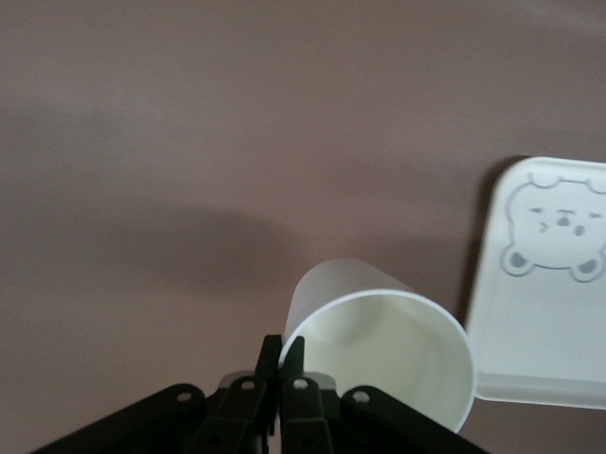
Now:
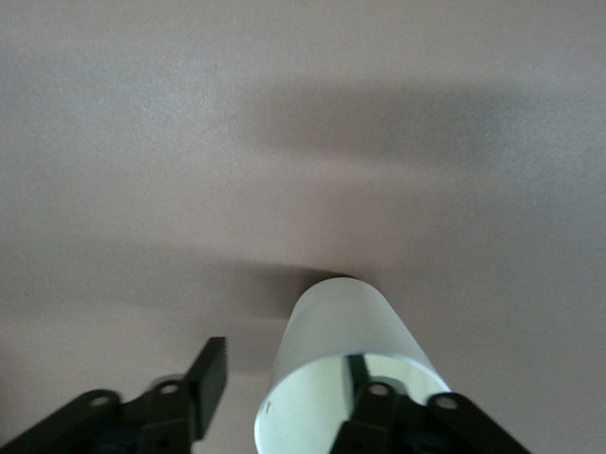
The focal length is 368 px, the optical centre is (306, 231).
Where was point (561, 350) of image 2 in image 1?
[184, 235]
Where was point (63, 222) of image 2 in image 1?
out of view
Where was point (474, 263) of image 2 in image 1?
[107, 161]
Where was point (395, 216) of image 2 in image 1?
[45, 123]
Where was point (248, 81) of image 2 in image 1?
out of view
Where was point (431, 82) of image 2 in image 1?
[53, 30]
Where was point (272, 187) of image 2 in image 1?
out of view
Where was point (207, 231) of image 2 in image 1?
out of view
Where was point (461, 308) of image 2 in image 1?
[104, 196]
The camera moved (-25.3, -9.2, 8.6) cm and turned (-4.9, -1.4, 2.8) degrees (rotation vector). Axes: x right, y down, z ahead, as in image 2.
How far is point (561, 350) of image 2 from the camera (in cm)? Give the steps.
Same point in image 1: (184, 235)
Lens distortion: small
Without the rotation = (184, 235) rotated by (4.9, 1.4, -2.8) degrees = (193, 209)
Disparity in x = 193 - 561 = -368 px
Pixels from centre = 193 - 306 = -113 px
Depth = (focal length × move right - pixels from centre × move ahead) / disparity = (368 × (-25.3) - (-113) × 8.6) / (-368) = (-9310.4 - (-971.8)) / (-368) = -8338.6 / (-368) = 22.7 cm
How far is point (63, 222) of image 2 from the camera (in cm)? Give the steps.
Same point in image 1: out of view, so can't triangulate
Depth ≈ 20.0 cm
